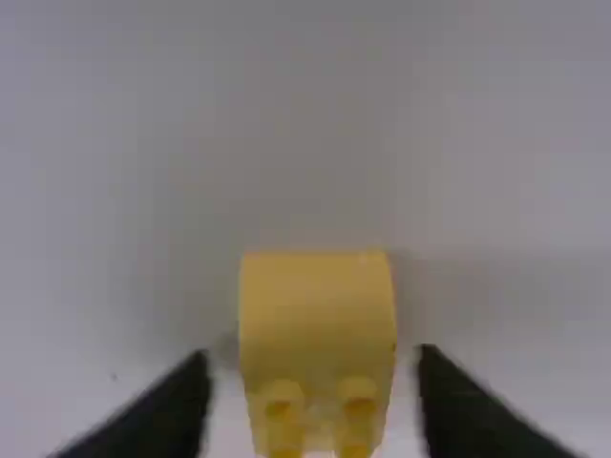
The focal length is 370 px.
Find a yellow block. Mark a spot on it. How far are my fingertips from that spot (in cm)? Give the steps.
Where the fingertips would meet: pixel (315, 367), depth ≈ 9.5 cm
Yellow block: pixel (317, 319), depth ≈ 7.4 cm
Ahead = object depth − fingertip depth = 7.4 − 9.5 = -2.1 cm
Right of the fingertips ≈ 0.0 cm
Down from the fingertips ≈ -1.7 cm
Total distance = √(ahead² + right² + down²) = √((-2.1)² + 0.0² + (-1.7)²) = 2.7 cm
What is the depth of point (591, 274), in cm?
9.7
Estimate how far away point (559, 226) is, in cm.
8.9
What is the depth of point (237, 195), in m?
0.080
